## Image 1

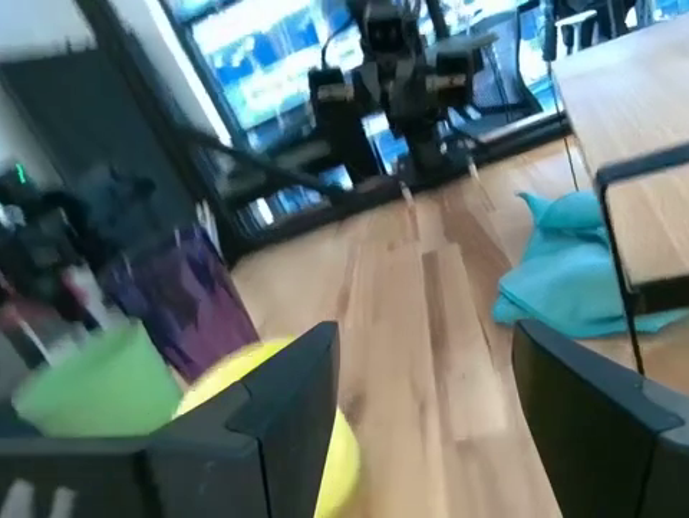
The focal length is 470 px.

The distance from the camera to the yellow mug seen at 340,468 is 0.281 m.
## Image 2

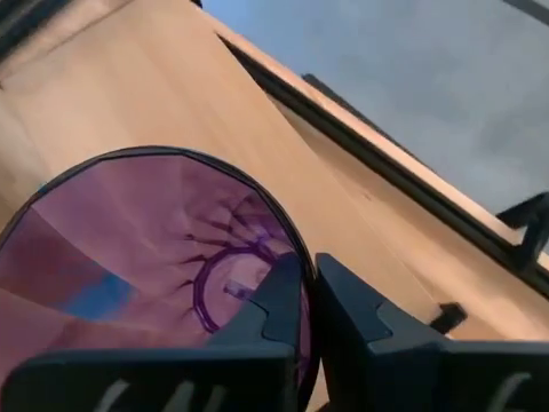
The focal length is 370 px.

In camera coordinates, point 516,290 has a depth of 0.411 m.
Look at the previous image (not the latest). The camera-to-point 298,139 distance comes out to 1.250 m.
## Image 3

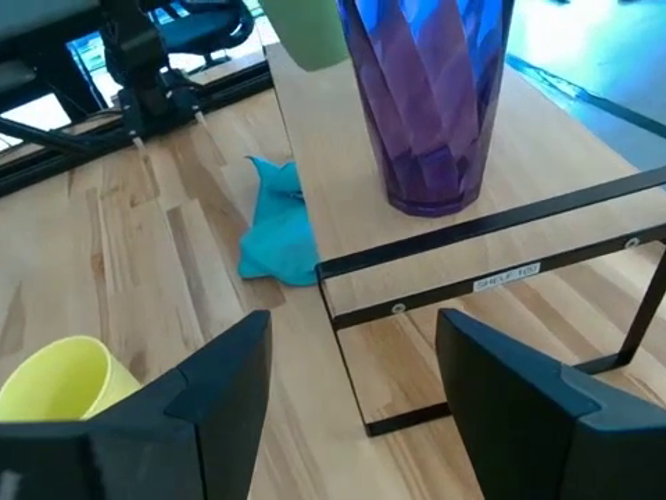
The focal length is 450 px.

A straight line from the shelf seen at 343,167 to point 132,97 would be 0.585 m long.
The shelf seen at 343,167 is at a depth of 0.330 m.
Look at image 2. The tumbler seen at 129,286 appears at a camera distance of 0.135 m.
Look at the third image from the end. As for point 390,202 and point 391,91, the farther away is point 390,202.
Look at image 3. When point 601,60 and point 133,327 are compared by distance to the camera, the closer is point 133,327.
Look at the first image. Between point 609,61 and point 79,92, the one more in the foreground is point 609,61.
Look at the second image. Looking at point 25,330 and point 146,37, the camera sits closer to point 25,330.
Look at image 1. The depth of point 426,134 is 0.711 m.
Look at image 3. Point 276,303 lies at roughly 0.446 m from the camera.
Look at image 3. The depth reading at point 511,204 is 0.274 m.
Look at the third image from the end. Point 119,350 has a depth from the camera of 0.371 m.
